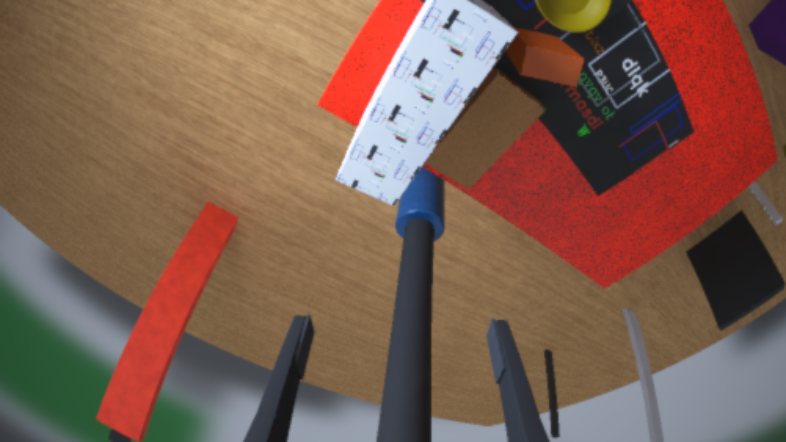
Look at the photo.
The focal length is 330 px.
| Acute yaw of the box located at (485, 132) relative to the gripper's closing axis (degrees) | 60 deg |
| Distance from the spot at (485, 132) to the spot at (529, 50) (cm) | 16.3 centimetres |
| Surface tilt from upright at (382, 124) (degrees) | 90 deg |
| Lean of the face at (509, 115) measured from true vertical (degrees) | 90 deg |
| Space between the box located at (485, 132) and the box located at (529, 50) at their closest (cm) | 2.7 centimetres |
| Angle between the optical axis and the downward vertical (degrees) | 45 deg |
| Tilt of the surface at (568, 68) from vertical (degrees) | 90 deg |
